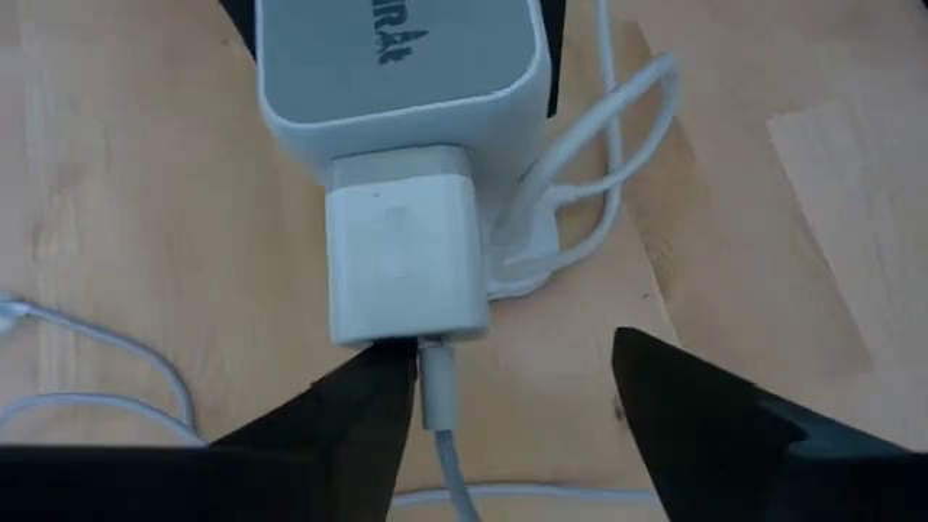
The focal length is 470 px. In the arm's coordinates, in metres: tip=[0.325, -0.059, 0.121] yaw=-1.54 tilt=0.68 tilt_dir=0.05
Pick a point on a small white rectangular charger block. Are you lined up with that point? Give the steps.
Small white rectangular charger block: pixel (403, 261)
Where the gripper would land if lowered vertically: (495, 388)
Offset right in the image ≈ -0.022 m
Offset up in the image ≈ 0.013 m
Image right, in the arm's axes = (cos(yaw), sin(yaw)) = (cos(-1.54), sin(-1.54)) = (0.031, -1.000)
Image up, in the arm's axes = (-sin(yaw), cos(yaw)) = (1.000, 0.031)
Move = offset right × image right + offset up × image up = -0.022 × (0.031, -1.000) + 0.013 × (1.000, 0.031) = (0.012, 0.022) m
New position = tip + move = (0.325, -0.059) + (0.012, 0.022) = (0.337, -0.037) m
Distance to move = √(0.012² + 0.022²) = 0.025 m
Lined up (within 0.02 m)? 0.025 ≥ 0.02, so no
